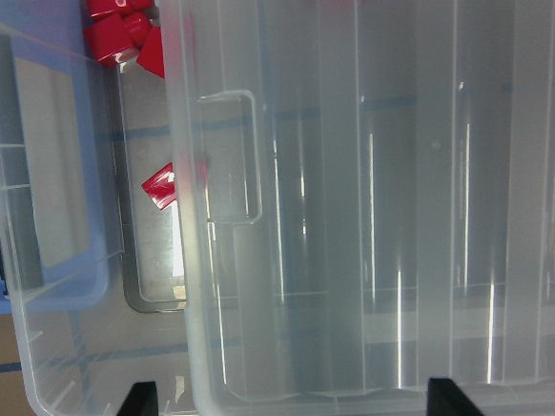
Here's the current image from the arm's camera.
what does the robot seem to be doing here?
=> it seems to be handling a clear plastic lid or container over a metal tray with small red objects.
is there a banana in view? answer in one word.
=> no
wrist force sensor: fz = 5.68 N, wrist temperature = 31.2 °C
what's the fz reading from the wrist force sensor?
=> 5.68 N
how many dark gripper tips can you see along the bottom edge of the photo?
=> two
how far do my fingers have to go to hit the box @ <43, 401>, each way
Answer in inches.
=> About 6.3 inches to the left, 3.0 inches down and 5.3 inches forward.
